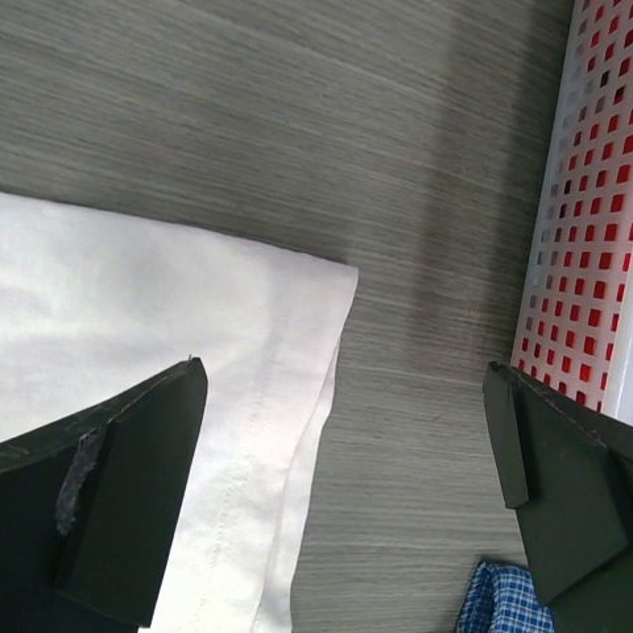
The lateral offset of the blue checked cloth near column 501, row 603 from the gripper fingertips is 82 mm to the right.
